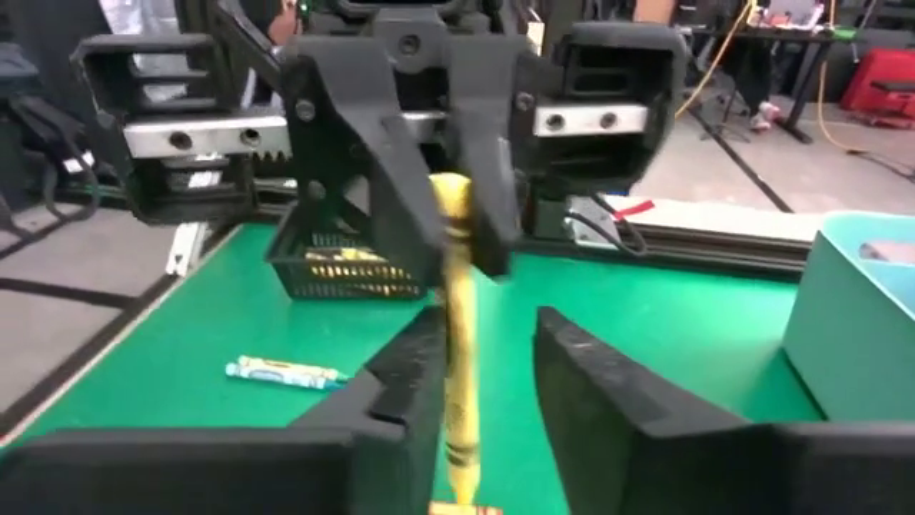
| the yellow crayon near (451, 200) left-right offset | 0.011m left |
